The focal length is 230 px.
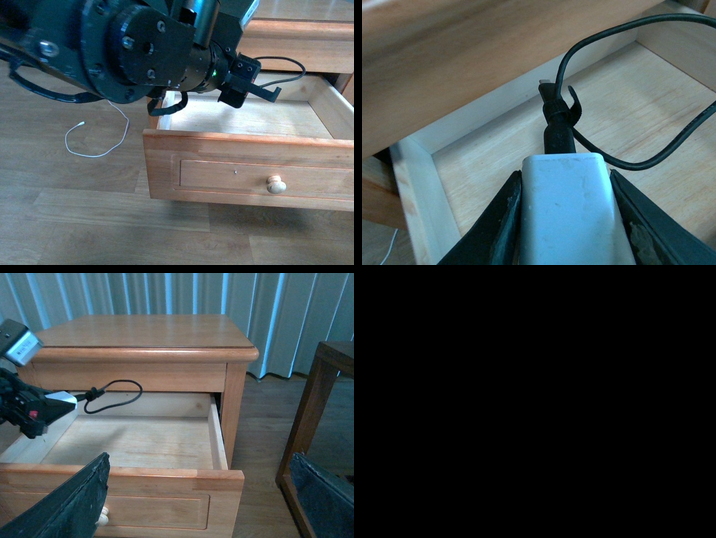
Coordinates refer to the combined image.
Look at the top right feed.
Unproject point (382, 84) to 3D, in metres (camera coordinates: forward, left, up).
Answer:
(0.137, 0.094, 0.029)

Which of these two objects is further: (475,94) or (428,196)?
(428,196)

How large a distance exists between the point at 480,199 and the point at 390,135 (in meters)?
0.127

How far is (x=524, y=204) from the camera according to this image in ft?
0.267

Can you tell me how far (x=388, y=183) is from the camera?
20.6cm

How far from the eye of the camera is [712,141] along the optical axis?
10.44 inches

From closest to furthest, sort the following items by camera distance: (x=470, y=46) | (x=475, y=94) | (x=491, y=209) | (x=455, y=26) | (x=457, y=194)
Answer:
(x=491, y=209) → (x=455, y=26) → (x=470, y=46) → (x=475, y=94) → (x=457, y=194)

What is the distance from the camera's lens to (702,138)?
269mm

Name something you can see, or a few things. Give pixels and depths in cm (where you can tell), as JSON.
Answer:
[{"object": "charger", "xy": [566, 224], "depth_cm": 7.5}, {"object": "black cable", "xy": [601, 34]}]

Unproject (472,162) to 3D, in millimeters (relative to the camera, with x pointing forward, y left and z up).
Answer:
(285, 82, -37)

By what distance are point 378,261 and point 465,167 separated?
47.6 cm

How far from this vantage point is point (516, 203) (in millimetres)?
80

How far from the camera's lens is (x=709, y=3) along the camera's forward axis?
0.258m

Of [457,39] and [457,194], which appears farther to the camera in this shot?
[457,194]

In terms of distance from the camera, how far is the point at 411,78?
0.145m

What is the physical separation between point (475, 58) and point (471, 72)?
0.037 feet

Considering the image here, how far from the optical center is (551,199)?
81mm

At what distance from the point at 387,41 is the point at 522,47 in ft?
0.301
